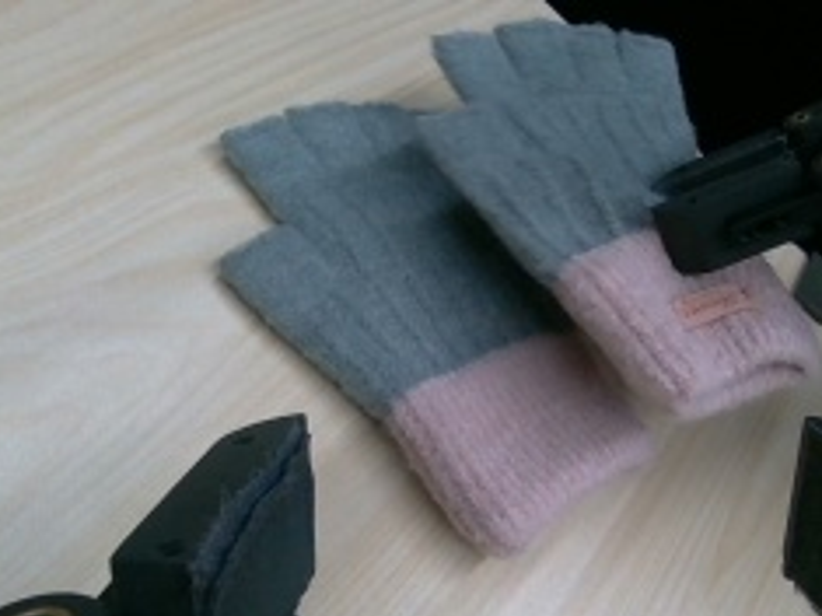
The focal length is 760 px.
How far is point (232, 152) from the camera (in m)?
0.232
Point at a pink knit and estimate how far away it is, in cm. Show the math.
Position in the image: (519, 432)
Edges: (470, 368), (568, 501)
Size in pixels = √((568 - 470)² + (501 - 368)²) = 165 px
True size ≈ 4.8 cm
Depth = focal length × true size / size in pixels = 760 × 4.8 / 165 = 22.1 cm
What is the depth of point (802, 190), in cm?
20.2
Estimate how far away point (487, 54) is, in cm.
25.6
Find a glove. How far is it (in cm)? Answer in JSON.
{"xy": [379, 278], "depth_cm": 22.9}
